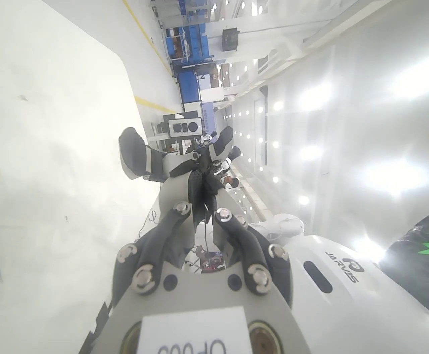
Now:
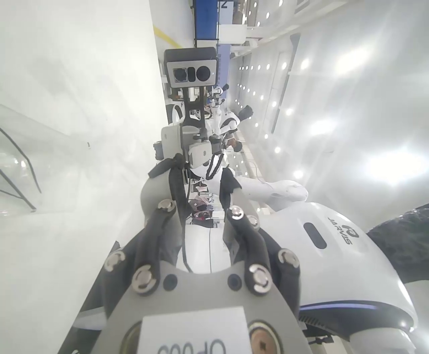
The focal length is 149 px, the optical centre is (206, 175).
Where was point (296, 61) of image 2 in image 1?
[269, 105]
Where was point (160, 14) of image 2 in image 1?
[151, 92]
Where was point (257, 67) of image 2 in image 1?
[238, 114]
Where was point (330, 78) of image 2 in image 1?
[304, 112]
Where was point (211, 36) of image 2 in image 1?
[195, 99]
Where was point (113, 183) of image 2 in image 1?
[96, 251]
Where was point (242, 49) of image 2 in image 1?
[223, 103]
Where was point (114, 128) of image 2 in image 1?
[99, 196]
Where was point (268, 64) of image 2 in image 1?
[247, 110]
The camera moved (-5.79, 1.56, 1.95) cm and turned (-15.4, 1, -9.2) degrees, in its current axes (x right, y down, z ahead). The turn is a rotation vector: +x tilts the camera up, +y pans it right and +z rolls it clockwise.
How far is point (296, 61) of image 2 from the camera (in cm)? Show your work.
Match in image 1: (269, 105)
Lens distortion: small
Corrected for the turn = (269, 105) rotated by (15.4, -1, 9.2) degrees = (292, 62)
Parallax in x = 292 - 296 = -4 px, too small to triangulate
Depth: about 474.1 cm
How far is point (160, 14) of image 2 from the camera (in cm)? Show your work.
Match in image 1: (151, 92)
Lens distortion: small
Corrected for the turn = (151, 92) rotated by (15.4, -1, 9.2) degrees = (156, 17)
Parallax in x = 156 - 160 = -4 px, too small to triangulate
Depth: about 222.0 cm
